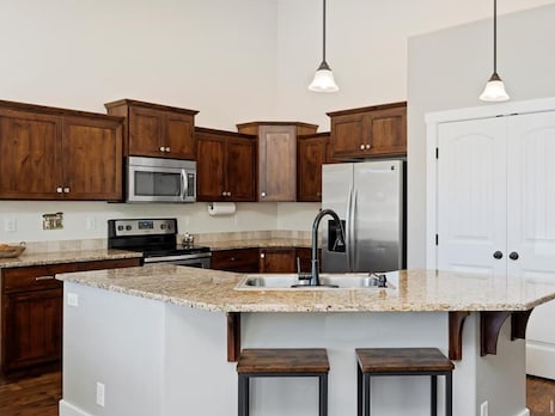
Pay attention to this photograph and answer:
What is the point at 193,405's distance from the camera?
101 inches

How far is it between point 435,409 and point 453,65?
2.96m

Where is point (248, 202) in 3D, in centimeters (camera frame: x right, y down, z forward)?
(-34, -6, 651)

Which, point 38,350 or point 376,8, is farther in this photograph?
point 376,8

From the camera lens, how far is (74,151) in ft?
16.0

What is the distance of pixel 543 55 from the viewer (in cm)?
389

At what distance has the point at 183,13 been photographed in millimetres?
6067

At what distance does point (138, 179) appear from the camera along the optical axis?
521 centimetres

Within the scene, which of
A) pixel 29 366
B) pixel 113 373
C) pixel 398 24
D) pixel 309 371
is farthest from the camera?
pixel 398 24

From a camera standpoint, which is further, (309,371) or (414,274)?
(414,274)

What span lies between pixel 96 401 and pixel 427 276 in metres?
1.96

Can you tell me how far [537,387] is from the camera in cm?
375

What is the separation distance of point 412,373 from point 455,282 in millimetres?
744

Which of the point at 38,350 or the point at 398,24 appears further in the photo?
the point at 398,24

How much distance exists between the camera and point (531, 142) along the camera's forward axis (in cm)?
395

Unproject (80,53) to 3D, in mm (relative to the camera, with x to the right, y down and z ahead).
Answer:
(-1845, -1457, 5285)

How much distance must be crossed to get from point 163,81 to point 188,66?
39 cm

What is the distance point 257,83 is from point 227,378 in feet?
15.8

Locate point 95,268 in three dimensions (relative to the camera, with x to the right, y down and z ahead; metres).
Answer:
(-1.53, 0.51, 4.68)

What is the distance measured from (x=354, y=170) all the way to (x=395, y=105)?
0.71 m

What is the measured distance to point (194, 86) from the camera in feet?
20.3

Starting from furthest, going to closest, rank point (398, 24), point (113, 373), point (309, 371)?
point (398, 24) → point (113, 373) → point (309, 371)

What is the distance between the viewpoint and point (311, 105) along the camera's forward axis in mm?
6519
